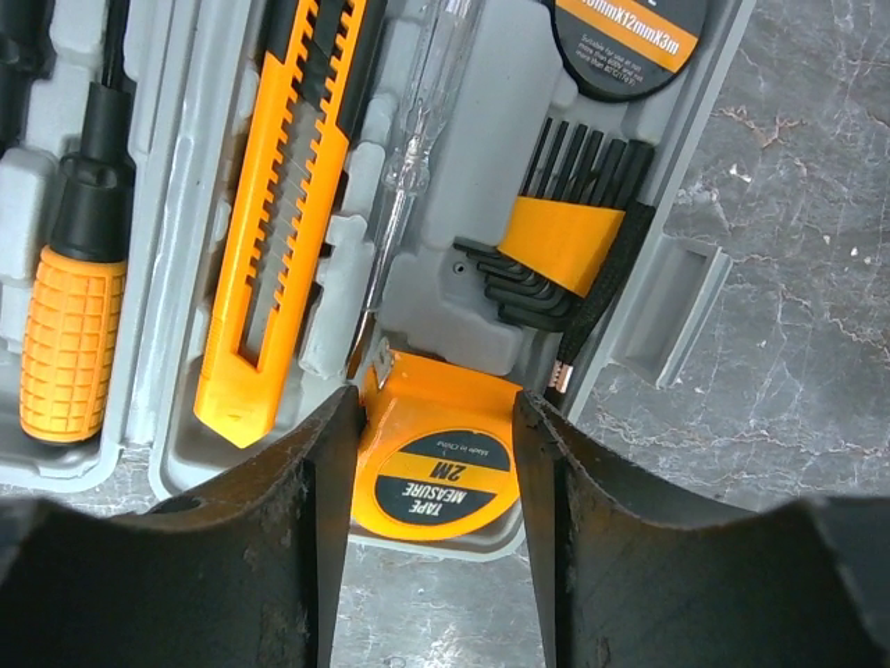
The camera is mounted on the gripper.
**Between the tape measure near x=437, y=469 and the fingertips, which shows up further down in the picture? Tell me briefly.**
The tape measure near x=437, y=469 is further down in the picture.

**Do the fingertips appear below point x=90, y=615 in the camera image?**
No.

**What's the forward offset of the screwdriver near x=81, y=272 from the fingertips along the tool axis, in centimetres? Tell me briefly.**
The approach-axis offset between the TCP and the screwdriver near x=81, y=272 is 1.9 cm.

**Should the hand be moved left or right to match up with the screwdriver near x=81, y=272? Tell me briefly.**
Relative to the end effector, the screwdriver near x=81, y=272 falls on the left.

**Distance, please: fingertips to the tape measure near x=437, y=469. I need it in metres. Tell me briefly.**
The tape measure near x=437, y=469 sits 0.020 m from the gripper's fingertips.

